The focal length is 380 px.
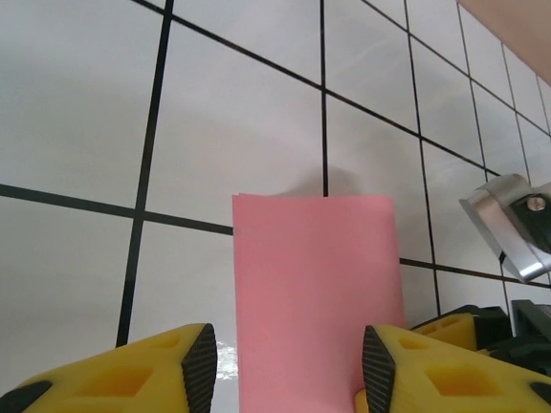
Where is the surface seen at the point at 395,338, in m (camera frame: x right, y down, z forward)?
(0.025, 0.028, 0.080)

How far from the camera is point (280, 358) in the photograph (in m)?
0.171

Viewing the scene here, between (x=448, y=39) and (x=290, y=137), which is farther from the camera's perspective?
(x=448, y=39)

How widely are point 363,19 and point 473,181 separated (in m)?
0.165

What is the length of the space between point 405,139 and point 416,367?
233 mm

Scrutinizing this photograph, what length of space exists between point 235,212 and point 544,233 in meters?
0.127

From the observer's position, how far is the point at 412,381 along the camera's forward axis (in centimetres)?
6.4

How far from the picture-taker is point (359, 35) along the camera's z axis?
0.897 ft

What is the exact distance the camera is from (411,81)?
0.992 feet

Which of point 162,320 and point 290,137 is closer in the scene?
point 162,320

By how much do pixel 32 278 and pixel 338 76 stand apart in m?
0.203

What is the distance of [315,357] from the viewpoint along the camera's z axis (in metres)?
0.182

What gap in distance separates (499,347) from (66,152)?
185mm

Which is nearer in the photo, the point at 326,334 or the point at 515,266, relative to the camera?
the point at 515,266

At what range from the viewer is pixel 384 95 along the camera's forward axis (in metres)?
0.274

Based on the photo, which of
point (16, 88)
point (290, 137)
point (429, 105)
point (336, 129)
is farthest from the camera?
point (429, 105)

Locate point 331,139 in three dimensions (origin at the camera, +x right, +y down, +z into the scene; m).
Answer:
(0.034, -0.041, 0.228)

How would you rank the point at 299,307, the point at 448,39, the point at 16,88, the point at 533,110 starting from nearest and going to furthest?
the point at 16,88 < the point at 299,307 < the point at 448,39 < the point at 533,110

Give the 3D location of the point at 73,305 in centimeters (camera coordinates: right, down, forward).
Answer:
(-6.9, 3.4, 13.0)

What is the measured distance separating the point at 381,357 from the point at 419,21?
0.344 meters

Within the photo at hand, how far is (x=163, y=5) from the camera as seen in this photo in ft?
0.593

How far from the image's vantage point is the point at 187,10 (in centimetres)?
18.8

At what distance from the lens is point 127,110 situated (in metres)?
0.158
